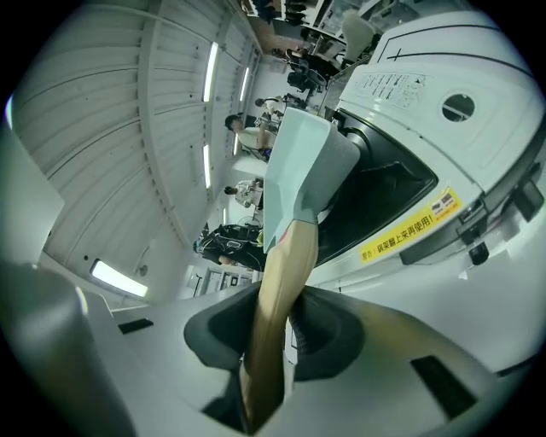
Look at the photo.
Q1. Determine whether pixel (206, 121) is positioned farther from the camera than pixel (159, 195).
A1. Yes

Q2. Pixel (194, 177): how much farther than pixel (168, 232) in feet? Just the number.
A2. 1.9

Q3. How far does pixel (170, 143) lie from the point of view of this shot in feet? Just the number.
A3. 6.2

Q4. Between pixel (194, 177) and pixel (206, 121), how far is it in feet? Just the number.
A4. 5.2

